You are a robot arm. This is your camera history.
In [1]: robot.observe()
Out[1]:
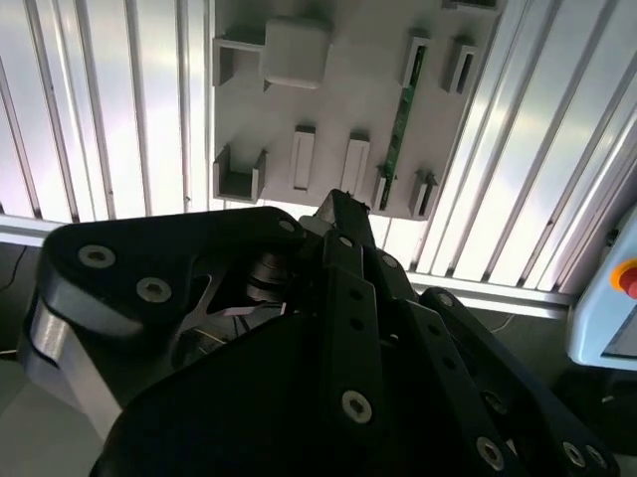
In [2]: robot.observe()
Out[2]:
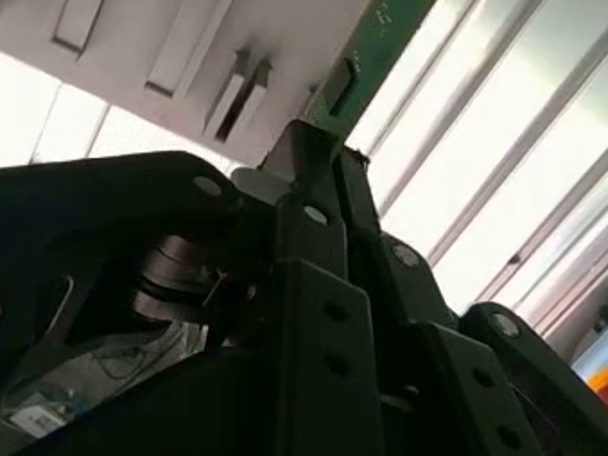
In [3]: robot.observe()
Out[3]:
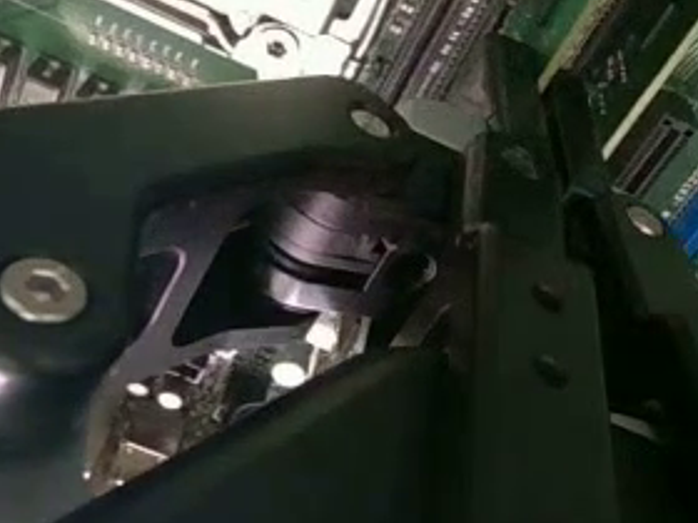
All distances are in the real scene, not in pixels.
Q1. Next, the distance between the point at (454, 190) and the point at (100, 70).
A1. 10.3 cm.

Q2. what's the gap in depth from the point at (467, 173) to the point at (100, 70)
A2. 7.5 cm.

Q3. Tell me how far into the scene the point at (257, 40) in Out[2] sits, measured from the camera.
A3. 30.3 cm.

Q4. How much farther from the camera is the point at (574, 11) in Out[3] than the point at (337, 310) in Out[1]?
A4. 7.0 cm.

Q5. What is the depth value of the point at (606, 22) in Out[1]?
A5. 29.3 cm.

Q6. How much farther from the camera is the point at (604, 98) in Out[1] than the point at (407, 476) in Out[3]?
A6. 24.1 cm.

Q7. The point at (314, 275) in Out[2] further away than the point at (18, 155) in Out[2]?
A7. No.

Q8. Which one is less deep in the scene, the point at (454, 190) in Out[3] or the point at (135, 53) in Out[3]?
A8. The point at (454, 190) in Out[3].

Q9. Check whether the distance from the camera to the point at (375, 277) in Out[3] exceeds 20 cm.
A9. No.

